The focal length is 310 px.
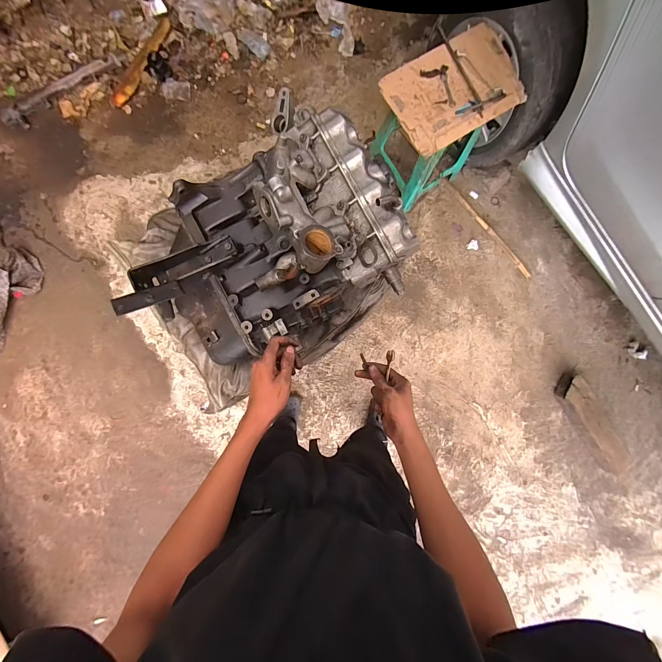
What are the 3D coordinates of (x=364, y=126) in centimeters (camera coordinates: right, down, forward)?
(15.7, -96.0, 145.0)

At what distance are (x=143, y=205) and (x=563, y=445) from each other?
82.60 inches

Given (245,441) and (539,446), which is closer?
(245,441)

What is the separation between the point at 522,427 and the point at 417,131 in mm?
1261

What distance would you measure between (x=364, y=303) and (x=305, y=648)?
2.284 feet

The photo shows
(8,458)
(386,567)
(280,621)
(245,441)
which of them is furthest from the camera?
(8,458)

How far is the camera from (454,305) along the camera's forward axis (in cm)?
140.2

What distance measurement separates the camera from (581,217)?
1073 mm

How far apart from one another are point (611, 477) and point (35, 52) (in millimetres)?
2993

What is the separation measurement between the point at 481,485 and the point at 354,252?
1269 millimetres

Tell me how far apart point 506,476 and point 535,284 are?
34.17 inches

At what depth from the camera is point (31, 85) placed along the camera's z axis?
126.1 cm

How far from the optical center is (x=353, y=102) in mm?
1414

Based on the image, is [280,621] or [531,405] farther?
[531,405]

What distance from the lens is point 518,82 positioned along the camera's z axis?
97.8cm

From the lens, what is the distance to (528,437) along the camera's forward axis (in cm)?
136.0

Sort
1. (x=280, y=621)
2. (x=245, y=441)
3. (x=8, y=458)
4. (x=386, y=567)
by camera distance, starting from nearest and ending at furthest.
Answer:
1. (x=280, y=621)
2. (x=386, y=567)
3. (x=245, y=441)
4. (x=8, y=458)

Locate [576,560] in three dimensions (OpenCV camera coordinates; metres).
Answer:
(1.069, 0.996, 1.343)

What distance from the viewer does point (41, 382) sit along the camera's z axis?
3.954 feet

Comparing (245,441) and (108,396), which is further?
(108,396)

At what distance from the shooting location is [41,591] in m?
1.147

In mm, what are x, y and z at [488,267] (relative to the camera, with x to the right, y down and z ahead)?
(723, -290, 1419)

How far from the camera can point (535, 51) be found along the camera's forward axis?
3.085ft
